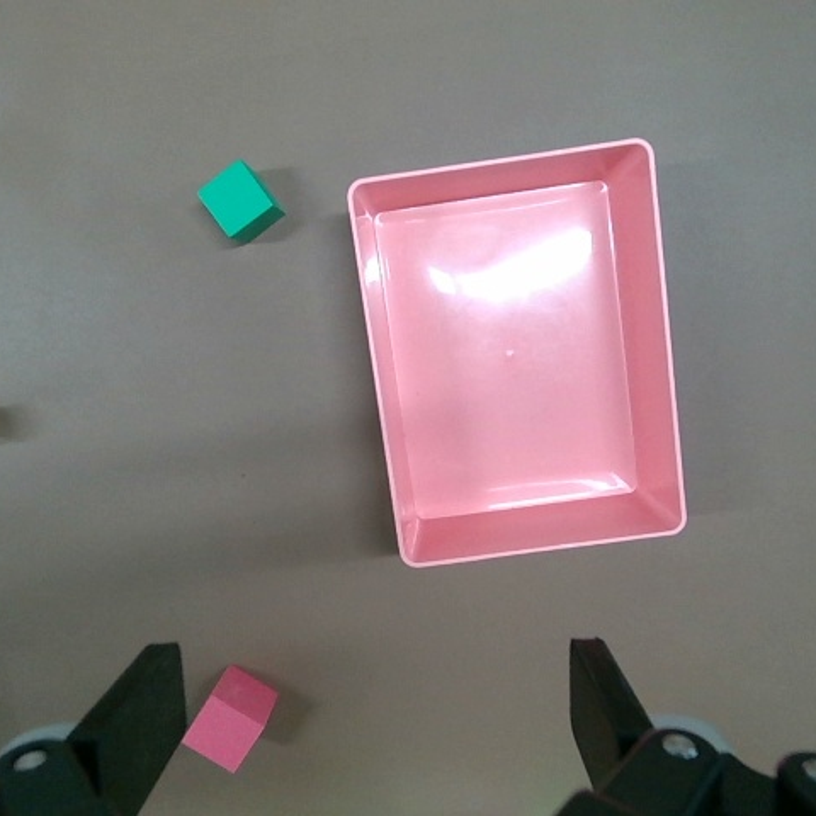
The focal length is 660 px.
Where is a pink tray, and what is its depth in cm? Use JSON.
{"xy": [512, 279], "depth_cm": 61.4}
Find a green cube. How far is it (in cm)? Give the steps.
Location: (237, 199)
Edges: (219, 176), (263, 232)
Size in pixels = sqrt((263 - 219)^2 + (232 - 176)^2) = 71 px
Physical size ≈ 6.0 cm
Distance from the camera = focal length * physical size / size in pixels = 660 * 6.0 / 71 = 55.8 cm
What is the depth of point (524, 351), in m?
0.624
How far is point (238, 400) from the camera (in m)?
0.641
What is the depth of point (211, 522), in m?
0.659
